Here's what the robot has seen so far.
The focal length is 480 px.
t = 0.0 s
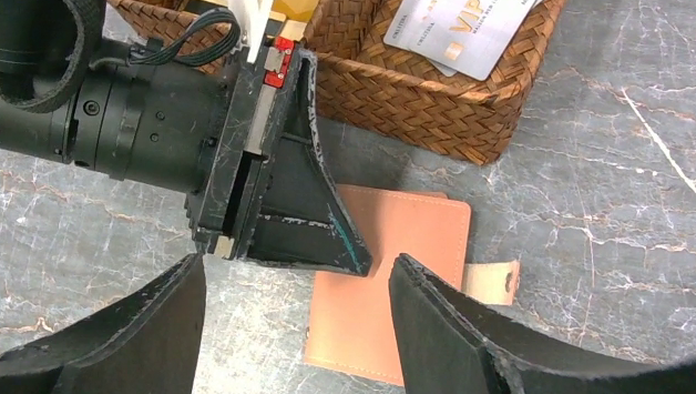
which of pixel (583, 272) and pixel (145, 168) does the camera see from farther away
pixel (583, 272)
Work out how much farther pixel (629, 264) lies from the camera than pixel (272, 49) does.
7.3 centimeters
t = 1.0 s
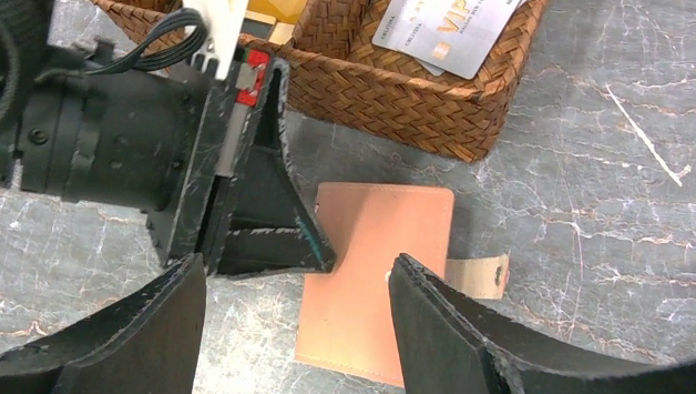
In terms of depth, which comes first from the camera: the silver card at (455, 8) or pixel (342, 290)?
pixel (342, 290)
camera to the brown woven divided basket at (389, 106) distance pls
26.0 centimeters
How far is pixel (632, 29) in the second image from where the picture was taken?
30.3 centimeters
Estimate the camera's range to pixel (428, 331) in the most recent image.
10.5 centimeters
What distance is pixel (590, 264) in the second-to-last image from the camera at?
26.8 centimeters
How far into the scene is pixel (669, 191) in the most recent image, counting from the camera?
27.3 centimeters
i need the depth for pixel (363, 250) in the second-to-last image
25.8 centimeters
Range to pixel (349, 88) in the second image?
25.6 centimeters
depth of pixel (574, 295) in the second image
26.5 centimeters
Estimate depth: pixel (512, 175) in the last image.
28.9 centimeters
